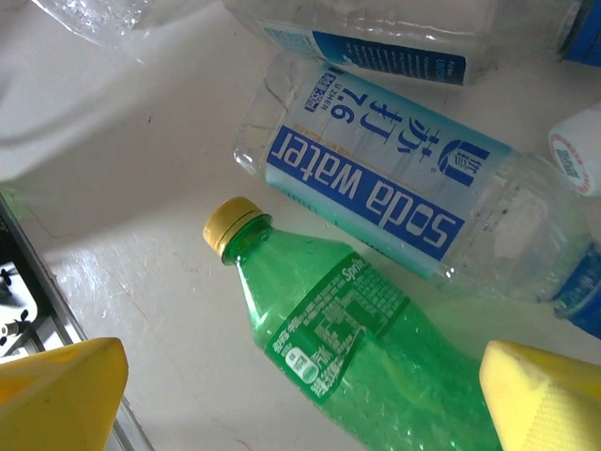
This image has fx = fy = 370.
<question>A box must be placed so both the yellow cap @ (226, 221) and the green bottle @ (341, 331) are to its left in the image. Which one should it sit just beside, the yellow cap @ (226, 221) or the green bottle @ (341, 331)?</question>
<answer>the green bottle</answer>
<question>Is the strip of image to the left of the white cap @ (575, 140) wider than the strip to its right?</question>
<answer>yes</answer>
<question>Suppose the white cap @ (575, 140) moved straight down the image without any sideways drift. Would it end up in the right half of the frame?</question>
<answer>yes</answer>
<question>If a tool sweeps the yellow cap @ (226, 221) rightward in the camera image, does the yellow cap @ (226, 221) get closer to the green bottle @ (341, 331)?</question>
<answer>yes</answer>
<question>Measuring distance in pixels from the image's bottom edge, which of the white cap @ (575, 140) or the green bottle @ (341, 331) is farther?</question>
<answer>the white cap</answer>
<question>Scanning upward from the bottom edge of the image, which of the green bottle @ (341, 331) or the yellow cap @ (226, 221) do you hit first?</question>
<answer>the green bottle</answer>
